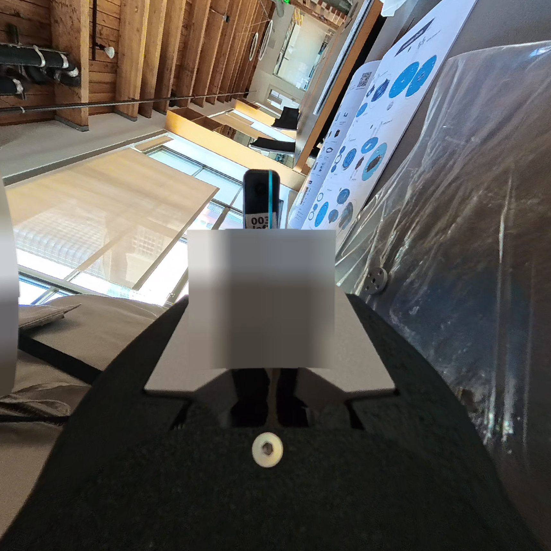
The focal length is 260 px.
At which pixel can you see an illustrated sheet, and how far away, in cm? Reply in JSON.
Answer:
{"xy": [364, 150], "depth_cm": 31.6}

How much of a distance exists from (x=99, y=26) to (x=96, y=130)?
4.044ft

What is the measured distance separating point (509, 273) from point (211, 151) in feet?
17.59

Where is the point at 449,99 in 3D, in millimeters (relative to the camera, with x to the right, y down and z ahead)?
(117, -119, 174)

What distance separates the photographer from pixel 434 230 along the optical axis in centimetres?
14.8

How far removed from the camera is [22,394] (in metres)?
0.23

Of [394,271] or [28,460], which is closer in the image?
[394,271]

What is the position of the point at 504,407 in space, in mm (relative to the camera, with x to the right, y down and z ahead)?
(75, 43, 86)

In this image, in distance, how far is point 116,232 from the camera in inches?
94.17

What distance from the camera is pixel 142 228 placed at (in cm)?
257.1

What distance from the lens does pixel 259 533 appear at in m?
0.04

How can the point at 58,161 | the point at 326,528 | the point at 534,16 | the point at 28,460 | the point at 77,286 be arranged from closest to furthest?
the point at 326,528, the point at 534,16, the point at 28,460, the point at 77,286, the point at 58,161

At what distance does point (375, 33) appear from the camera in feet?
2.63

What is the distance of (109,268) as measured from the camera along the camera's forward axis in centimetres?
216.7

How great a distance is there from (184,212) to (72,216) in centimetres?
108.3

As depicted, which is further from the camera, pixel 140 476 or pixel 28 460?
pixel 28 460

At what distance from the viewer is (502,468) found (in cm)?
8.1

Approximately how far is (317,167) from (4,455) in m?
0.53
